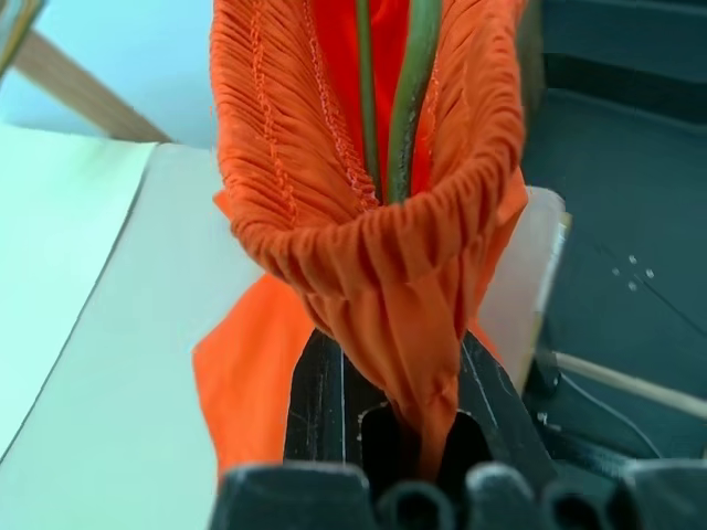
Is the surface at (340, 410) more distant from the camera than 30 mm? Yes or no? Yes.
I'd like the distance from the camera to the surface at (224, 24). Approximately 92 mm.
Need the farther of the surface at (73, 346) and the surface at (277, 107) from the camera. The surface at (73, 346).
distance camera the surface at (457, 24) Approximately 72 mm.
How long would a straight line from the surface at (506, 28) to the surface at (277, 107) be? Approximately 46 mm.
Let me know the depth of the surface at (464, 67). Approximately 70 mm.
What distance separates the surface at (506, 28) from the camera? Approximately 66 mm.
